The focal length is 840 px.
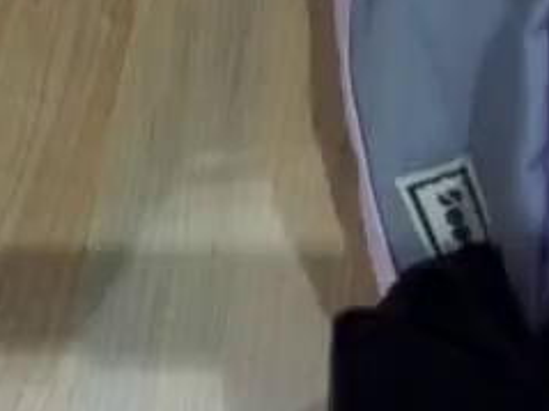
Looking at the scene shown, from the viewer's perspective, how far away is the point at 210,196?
0.262m

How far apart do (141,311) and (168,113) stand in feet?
0.204

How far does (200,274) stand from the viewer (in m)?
0.257

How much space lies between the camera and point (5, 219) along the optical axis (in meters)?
0.253

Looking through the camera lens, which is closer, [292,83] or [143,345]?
[143,345]

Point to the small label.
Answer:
[444,210]

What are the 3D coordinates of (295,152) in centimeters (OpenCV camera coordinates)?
(0.7, -1.7, 26.9)

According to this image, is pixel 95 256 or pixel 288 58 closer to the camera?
pixel 95 256

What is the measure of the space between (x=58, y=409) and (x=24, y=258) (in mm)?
45

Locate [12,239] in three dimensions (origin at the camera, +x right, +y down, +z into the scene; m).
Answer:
(-0.077, 0.010, 0.252)

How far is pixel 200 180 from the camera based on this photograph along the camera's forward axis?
26.3cm

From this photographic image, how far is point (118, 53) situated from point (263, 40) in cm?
4.7

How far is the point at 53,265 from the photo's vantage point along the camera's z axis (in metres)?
0.252

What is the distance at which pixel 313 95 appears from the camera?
273mm

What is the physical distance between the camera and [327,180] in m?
0.268

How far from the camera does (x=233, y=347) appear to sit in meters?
0.254

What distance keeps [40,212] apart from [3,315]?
0.032 metres
